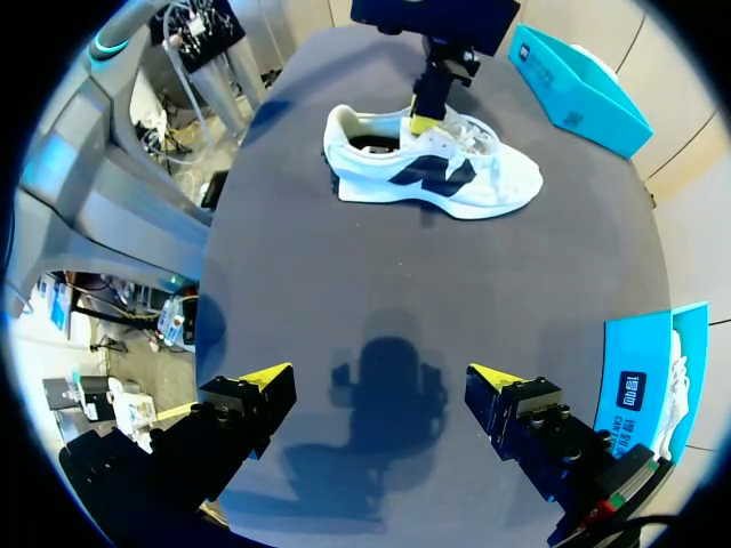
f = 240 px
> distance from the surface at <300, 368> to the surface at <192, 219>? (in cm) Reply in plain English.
They're about 59 cm apart.
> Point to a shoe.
<434, 170>
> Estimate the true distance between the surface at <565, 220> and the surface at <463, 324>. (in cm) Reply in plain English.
Somewhere around 25 cm.
